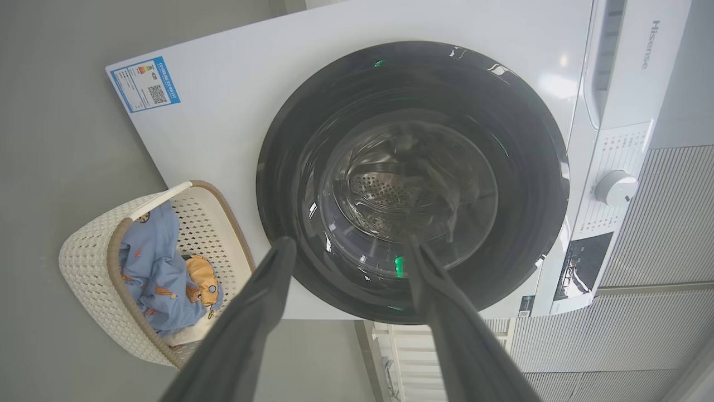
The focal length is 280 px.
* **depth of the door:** 0.401m
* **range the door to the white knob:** 0.482m
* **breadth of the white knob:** 0.055m
